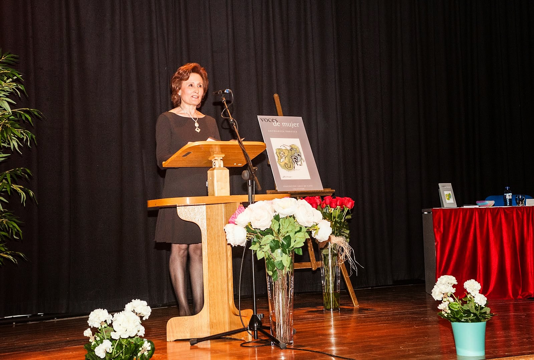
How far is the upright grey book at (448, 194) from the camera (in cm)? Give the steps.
Edge pixels: (445, 183), (449, 207)
True size ≈ 22.8 cm
Apparent size = √((449 − 445)² + (207 − 183)²) = 24 px
Focal length ≈ 500 px
Distance from the camera = focal length × true size / apparent size = 500 × 22.8 / 24 = 475.0 cm
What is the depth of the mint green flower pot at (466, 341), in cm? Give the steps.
Edge pixels: (451, 323), (486, 323)
True size ≈ 16.8 cm
Apparent size = 486 − 451 = 35 px
Distance from the camera = focal length × true size / apparent size = 500 × 16.8 / 35 = 240.0 cm
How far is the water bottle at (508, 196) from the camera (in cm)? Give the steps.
Edge pixels: (507, 186), (508, 206)
True size ≈ 17.8 cm
Apparent size = √((508 − 507)² + (206 − 186)²) = 20 px
Distance from the camera = focal length × true size / apparent size = 500 × 17.8 / 20 = 445.0 cm
